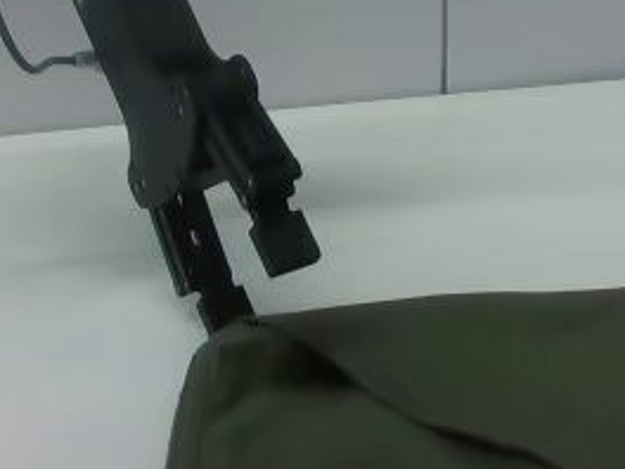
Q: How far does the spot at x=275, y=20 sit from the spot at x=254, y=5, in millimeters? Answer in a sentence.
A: The estimated distance from the spot at x=275, y=20 to the spot at x=254, y=5 is 16 mm.
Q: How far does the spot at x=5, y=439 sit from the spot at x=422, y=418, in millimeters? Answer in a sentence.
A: The estimated distance from the spot at x=5, y=439 to the spot at x=422, y=418 is 138 mm.
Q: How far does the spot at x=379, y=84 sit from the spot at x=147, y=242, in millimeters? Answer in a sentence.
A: The estimated distance from the spot at x=379, y=84 to the spot at x=147, y=242 is 258 mm.
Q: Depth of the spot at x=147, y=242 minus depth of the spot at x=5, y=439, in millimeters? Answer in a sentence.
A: The front-to-back separation from the spot at x=5, y=439 back to the spot at x=147, y=242 is 164 mm.
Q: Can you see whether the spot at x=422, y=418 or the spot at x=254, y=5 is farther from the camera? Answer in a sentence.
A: Of the spot at x=422, y=418 and the spot at x=254, y=5, the camera is farther from the spot at x=254, y=5.
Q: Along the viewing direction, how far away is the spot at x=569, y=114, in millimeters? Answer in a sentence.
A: The spot at x=569, y=114 appears at a camera distance of 818 mm.
